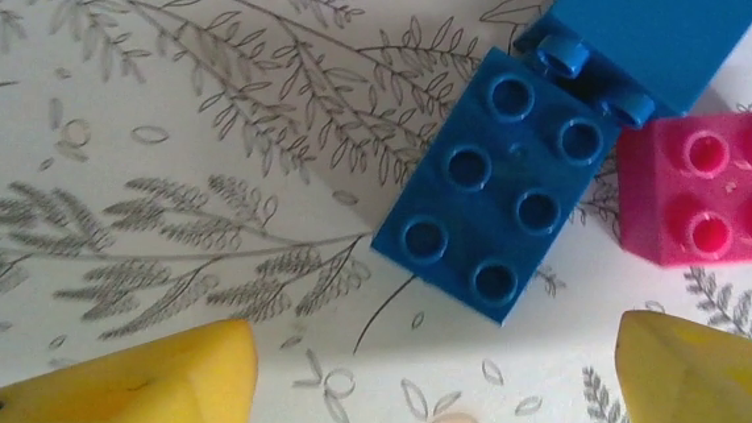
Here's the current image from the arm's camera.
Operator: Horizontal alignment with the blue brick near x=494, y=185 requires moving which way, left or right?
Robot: Right
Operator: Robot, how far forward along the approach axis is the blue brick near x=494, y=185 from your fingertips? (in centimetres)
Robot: 1.9 centimetres
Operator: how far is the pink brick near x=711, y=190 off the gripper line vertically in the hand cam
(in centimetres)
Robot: Up 1.9 centimetres
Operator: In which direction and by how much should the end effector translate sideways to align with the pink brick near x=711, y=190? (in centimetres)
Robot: Right 5.7 centimetres
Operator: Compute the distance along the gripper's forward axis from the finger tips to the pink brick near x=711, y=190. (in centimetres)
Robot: 2.2 centimetres
